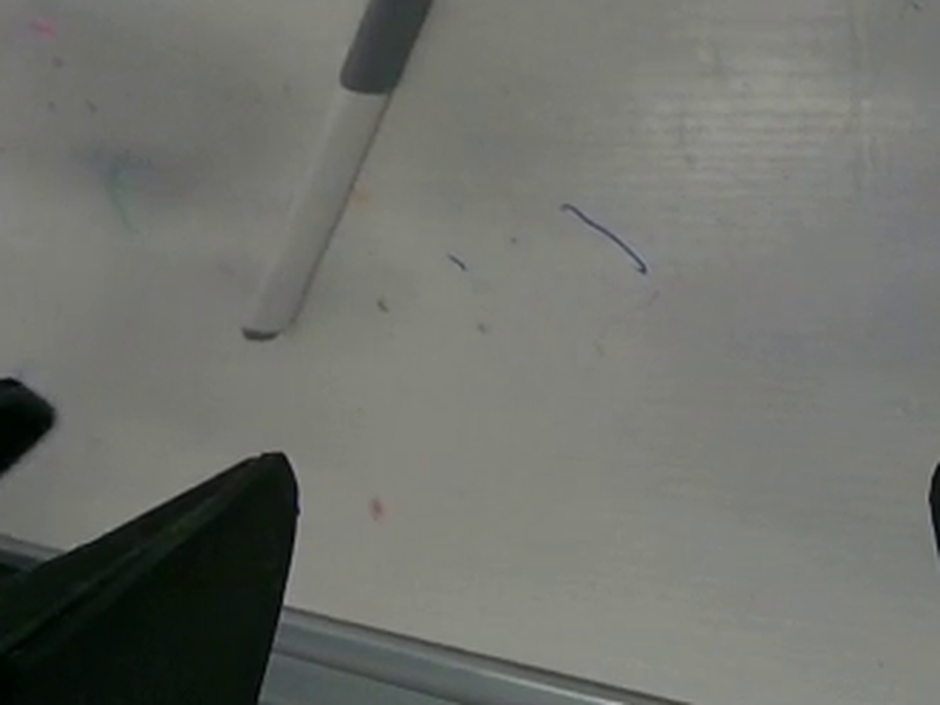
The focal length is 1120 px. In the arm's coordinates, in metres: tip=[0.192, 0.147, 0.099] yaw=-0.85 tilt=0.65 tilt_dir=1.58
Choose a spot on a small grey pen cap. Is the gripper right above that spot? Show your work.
Small grey pen cap: pixel (403, 1)
Going straight down, the gripper lands at: (841, 203)
Offset right in the image: about -0.100 m
Offset up in the image: about 0.030 m
Image right, in the arm's axes = (cos(yaw), sin(yaw)) = (cos(-0.85), sin(-0.85)) = (0.660, -0.751)
Image up, in the arm's axes = (-sin(yaw), cos(yaw)) = (0.751, 0.660)
Move = offset right * image right + offset up * image up = -0.100 * (0.660, -0.751) + 0.030 * (0.751, 0.660) = (-0.043, 0.095) m
New position = tip + move = (0.192, 0.147) + (-0.043, 0.095) = (0.149, 0.242) m
Distance to move = sqrt((-0.043)^2 + 0.095^2) = 0.104 m
Lined up (within 0.02 m)? 0.104 >= 0.02, so no
